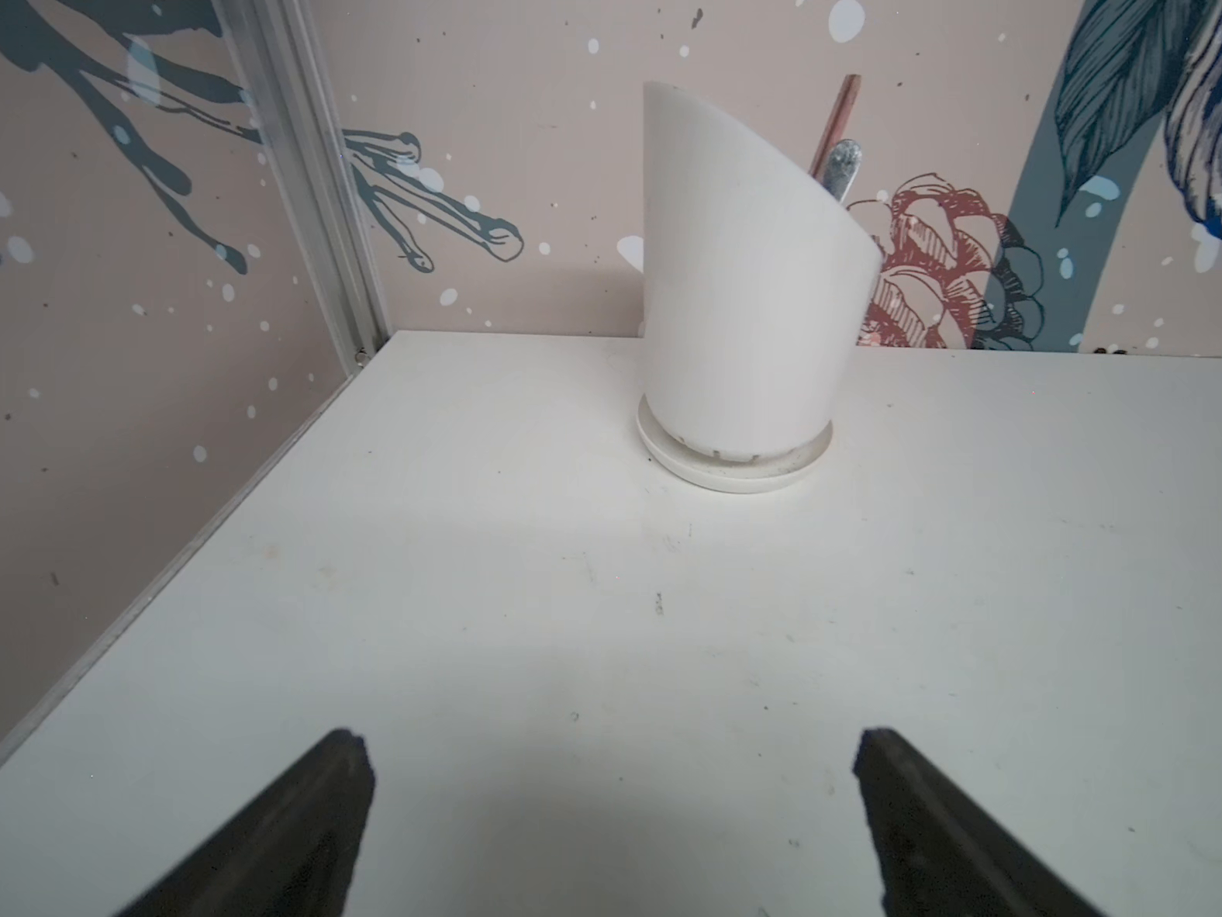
**Measured side to side, is the white cup larger than 0.16 m?**
no

**what is distance of the white cup to the camera
Answer in meters. Roughly is fine.**
0.21 m

